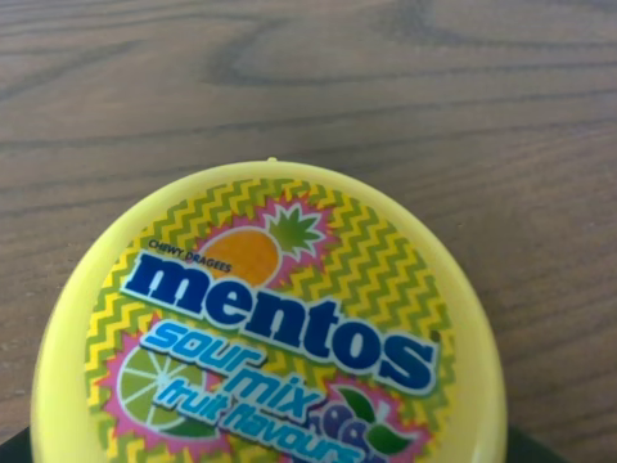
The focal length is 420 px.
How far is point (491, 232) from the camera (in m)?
0.150
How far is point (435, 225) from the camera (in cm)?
15.2
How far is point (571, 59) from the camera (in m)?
0.189
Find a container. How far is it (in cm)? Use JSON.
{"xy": [269, 332], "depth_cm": 6.6}
